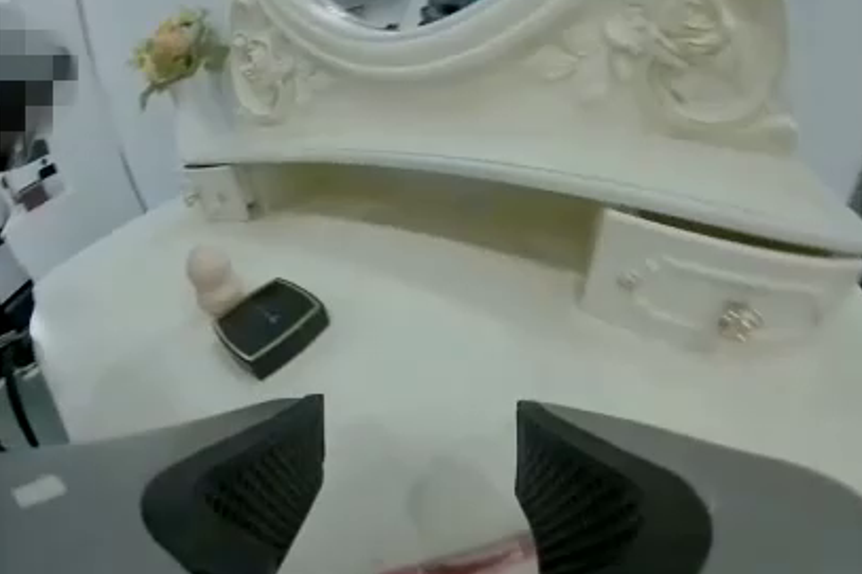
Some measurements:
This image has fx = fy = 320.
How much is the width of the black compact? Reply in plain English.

It measures about 6.6 cm.

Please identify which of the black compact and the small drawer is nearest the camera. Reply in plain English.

the small drawer

